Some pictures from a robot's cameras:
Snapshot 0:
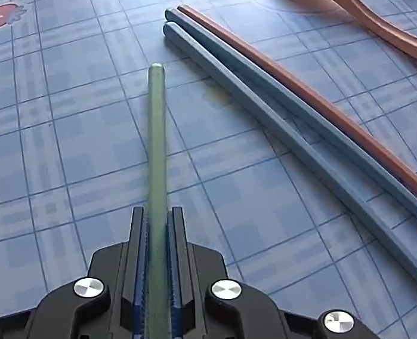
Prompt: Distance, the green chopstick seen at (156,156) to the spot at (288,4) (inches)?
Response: The distance is about 5.4 in.

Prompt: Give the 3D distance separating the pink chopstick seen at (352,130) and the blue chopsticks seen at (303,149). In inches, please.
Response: Roughly 1.0 in in a straight line.

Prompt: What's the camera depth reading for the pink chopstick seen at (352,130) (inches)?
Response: Approximately 6.2 in.

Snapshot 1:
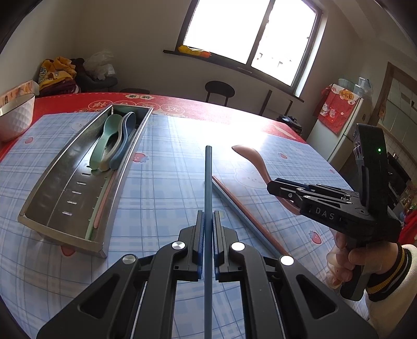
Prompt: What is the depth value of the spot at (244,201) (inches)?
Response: Maybe 8.7 in.

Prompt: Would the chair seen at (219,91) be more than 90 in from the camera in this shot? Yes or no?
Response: No.

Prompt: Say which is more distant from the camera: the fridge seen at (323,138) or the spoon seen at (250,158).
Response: The more distant is the fridge.

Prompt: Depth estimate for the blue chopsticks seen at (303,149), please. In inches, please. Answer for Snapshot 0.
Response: I'd estimate 6.0 in.

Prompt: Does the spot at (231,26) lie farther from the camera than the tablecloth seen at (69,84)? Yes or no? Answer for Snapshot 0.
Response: Yes.

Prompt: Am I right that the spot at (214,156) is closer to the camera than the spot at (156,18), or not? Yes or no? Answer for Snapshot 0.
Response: Yes.

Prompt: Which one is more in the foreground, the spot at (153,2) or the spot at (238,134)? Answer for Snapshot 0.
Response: It looks like the spot at (238,134) is nearer.

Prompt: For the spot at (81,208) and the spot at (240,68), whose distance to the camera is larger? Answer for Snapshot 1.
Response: The spot at (240,68) is deeper.

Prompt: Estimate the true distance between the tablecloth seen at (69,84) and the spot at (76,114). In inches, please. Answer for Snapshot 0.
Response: About 0.7 in, straight-line.

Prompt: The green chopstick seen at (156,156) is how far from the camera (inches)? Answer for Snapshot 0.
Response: It's 5.8 in away.

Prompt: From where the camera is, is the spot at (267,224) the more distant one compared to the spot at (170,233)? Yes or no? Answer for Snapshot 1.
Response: Yes.

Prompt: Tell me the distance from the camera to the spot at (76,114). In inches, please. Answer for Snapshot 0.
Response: I'd estimate 6.1 in.

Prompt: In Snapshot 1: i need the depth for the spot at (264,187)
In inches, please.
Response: 10.3 in or so.

